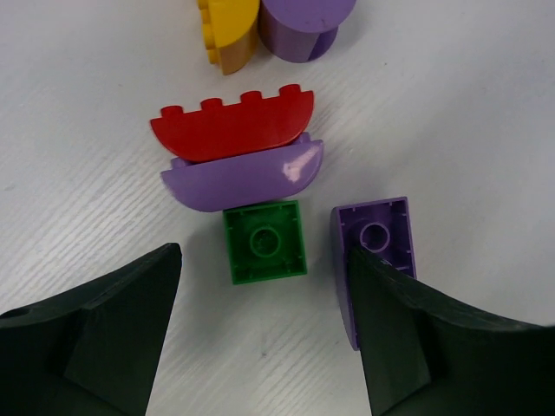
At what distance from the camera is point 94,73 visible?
0.497ft

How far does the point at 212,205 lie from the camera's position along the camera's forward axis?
5.08 inches

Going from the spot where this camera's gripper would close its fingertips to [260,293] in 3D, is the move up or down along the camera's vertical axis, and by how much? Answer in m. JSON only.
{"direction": "down", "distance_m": 0.022}

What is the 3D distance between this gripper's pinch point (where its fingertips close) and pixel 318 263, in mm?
32

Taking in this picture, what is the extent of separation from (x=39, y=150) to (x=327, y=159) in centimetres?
13.2

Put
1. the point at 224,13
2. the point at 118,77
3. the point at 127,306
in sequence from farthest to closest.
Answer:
the point at 118,77 → the point at 224,13 → the point at 127,306

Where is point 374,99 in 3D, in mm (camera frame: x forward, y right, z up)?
(161, 48, 55)

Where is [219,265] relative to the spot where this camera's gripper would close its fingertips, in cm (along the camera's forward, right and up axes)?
(1.2, -2.0, -0.8)

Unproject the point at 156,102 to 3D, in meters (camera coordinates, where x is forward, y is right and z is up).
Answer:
(0.154, -0.054, 0.051)

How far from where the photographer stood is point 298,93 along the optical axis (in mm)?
130

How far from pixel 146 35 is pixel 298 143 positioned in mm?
88

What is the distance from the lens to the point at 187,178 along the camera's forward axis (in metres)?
0.128

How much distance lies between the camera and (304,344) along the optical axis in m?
0.167

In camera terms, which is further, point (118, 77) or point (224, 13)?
point (118, 77)

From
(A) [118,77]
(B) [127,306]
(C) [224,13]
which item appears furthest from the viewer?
(A) [118,77]

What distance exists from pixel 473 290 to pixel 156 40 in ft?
0.642

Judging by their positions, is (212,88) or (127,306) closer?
(127,306)

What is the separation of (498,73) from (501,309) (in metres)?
0.119

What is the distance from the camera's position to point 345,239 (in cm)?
14.7

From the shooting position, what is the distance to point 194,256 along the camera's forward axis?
0.526 feet

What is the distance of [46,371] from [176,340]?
104 millimetres

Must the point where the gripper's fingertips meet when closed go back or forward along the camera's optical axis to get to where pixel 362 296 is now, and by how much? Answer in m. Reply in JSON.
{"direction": "back", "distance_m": 0.029}

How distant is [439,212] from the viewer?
0.549 ft

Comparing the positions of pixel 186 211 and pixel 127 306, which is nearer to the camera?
pixel 127 306

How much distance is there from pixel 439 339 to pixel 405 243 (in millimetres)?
82

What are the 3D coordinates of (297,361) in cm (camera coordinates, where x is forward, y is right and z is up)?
(16.8, 1.1, -7.4)

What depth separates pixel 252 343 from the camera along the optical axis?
165 millimetres
